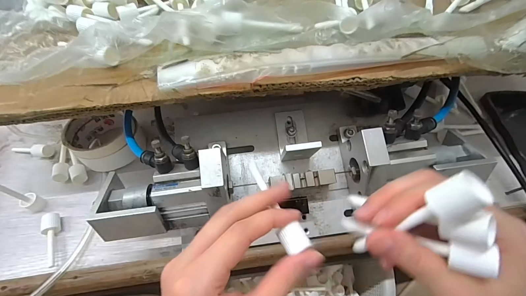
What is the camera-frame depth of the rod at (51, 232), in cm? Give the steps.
Edge pixels: (50, 212), (50, 267)
Real span across the line of sight ≈ 6.5 cm
Apparent span = 267 - 212 = 55 px
Focal length ≈ 250 px
Distance = focal length × real span / apparent span = 250 × 6.5 / 55 = 29.5 cm
